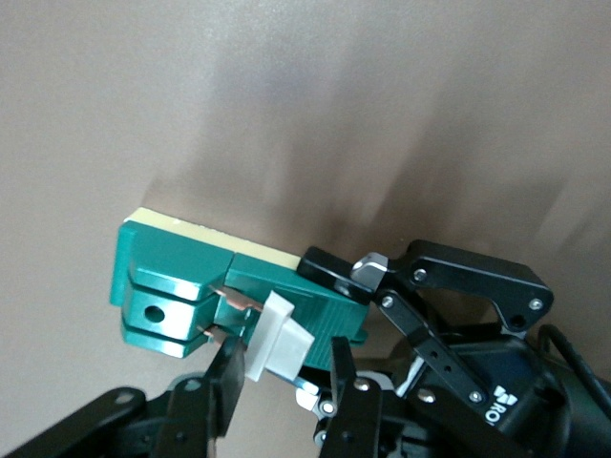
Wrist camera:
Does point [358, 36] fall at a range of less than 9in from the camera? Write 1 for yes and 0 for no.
1
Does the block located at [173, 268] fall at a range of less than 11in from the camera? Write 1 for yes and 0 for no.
1
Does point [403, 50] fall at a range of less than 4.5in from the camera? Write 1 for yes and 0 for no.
0
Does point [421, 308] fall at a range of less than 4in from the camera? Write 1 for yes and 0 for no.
0
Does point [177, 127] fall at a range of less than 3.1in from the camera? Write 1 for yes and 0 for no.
0
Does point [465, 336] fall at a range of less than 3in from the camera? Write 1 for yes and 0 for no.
0
